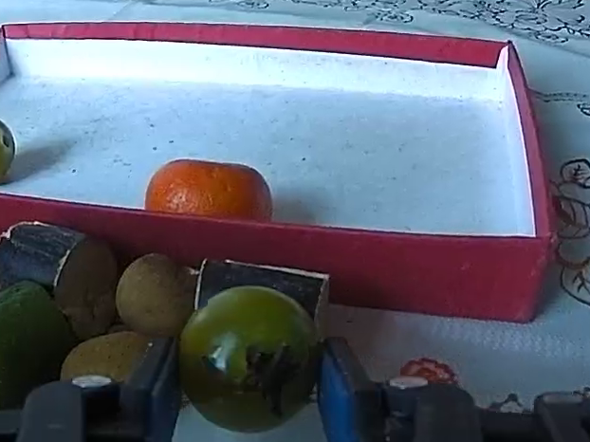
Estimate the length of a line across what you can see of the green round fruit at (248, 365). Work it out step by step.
Physical span ≈ 2.9 cm
Edge pixels: (248, 285), (248, 432)
Span in the image = 432 - 285 = 147 px
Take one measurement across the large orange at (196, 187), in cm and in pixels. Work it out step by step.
Physical span ≈ 4.4 cm
Edge pixels: (149, 183), (270, 194)
Span in the image = sqrt((270 - 149)^2 + (194 - 183)^2) = 121 px
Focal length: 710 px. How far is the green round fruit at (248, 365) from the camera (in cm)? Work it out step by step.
Distance from the camera = focal length * physical span / span in the image = 710 * 2.9 / 147 = 14.0 cm
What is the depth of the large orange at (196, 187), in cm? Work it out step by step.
Distance from the camera = focal length * physical span / span in the image = 710 * 4.4 / 121 = 25.8 cm
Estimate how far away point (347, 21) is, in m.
0.523
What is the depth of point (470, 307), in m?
0.222
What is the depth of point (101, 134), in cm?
36.2
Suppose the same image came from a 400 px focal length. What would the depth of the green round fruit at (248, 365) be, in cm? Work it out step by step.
Distance from the camera = focal length * physical span / span in the image = 400 * 2.9 / 147 = 7.9 cm
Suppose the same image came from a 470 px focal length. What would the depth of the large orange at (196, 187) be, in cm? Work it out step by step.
Distance from the camera = focal length * physical span / span in the image = 470 * 4.4 / 121 = 17.1 cm
